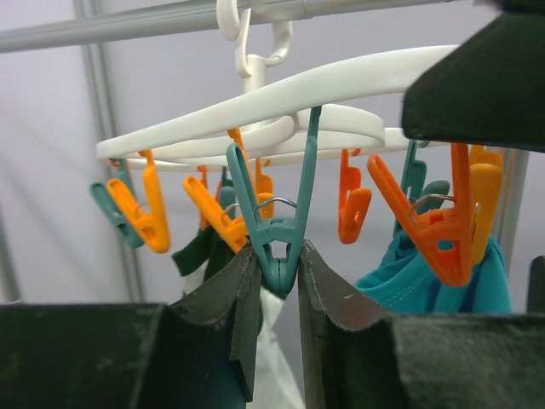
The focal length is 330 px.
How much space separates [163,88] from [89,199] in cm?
26.7

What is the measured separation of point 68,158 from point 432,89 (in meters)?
0.677

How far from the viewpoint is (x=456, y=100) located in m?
0.080

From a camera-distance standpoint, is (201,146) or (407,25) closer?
(201,146)

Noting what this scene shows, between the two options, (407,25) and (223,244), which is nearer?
(223,244)

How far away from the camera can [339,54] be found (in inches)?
17.57

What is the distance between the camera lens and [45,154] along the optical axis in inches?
22.44

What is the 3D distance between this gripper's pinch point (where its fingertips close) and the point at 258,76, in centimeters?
11.9

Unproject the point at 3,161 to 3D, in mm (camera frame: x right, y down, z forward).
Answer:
(-429, -68, 516)

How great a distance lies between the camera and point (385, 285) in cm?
19.1

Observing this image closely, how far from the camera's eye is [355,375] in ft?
0.133

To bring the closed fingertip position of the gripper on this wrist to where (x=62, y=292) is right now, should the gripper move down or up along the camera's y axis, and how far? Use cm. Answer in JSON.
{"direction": "down", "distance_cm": 14.7}

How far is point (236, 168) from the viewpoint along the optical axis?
134mm

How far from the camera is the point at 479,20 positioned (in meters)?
0.383

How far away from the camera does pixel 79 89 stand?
608mm

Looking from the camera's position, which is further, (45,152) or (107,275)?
(107,275)

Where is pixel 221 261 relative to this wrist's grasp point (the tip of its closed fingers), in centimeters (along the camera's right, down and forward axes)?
(-5.6, 3.7, 18.2)

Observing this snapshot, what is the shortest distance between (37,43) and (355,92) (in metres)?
0.342

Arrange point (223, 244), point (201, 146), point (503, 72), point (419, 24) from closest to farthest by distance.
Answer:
point (503, 72) → point (201, 146) → point (223, 244) → point (419, 24)

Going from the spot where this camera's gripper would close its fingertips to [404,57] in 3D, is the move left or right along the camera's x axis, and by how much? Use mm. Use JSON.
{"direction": "right", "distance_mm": 46}

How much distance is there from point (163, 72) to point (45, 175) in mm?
274

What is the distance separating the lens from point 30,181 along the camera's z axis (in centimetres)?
55.4

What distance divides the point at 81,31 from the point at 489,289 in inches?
14.24

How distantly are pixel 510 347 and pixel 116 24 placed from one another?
0.328 meters

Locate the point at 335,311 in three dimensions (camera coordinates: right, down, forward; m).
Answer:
(0.013, 0.024, 0.074)

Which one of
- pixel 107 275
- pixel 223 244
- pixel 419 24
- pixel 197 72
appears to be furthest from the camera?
pixel 107 275

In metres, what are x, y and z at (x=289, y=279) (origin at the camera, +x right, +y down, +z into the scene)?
(0.005, 0.028, 0.128)
